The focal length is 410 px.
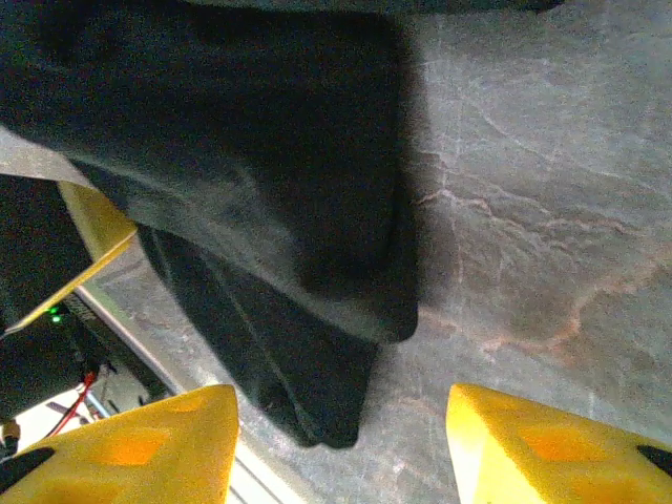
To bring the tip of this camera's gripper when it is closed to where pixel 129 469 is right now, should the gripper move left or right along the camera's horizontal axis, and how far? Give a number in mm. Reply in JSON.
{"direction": "left", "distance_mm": 31}

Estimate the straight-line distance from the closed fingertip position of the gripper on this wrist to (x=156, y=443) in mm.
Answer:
39

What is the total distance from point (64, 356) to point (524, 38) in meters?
0.314

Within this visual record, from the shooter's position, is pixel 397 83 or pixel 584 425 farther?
pixel 397 83

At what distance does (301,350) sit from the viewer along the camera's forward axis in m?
0.141

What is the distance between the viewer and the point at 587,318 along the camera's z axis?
94 millimetres

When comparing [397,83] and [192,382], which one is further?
[192,382]

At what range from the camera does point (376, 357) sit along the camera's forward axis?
0.449ft

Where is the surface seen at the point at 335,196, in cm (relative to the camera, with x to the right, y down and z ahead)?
(-0.1, -1.3, 10.4)

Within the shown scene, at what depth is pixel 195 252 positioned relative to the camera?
0.172m

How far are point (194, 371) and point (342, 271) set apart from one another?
150 millimetres

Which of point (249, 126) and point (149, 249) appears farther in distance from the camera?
point (149, 249)

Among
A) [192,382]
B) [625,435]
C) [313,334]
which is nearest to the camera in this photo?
[625,435]

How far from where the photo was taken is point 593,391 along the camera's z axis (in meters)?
0.098

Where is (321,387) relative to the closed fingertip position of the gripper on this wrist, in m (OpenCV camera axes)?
(-0.007, 0.012, 0.046)

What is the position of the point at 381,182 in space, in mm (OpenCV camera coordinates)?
(11, -17, 106)

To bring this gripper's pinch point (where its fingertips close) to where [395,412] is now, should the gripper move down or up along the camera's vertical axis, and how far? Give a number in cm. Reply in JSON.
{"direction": "down", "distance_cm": 2.0}

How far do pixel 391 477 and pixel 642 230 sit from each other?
0.387ft

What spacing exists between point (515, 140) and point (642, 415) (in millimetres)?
69

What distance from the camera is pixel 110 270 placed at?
0.815ft

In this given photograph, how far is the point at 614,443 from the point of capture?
6.5 centimetres

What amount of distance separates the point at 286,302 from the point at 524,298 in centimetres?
7.7

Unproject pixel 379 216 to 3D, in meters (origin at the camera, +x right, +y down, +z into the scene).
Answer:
(0.010, -0.008, 0.107)

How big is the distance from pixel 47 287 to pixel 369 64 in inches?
5.57

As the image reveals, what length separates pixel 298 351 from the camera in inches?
5.57

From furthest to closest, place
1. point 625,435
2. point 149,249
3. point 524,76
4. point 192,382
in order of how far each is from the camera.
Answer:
point 192,382
point 149,249
point 524,76
point 625,435

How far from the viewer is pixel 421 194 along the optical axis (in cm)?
11.0
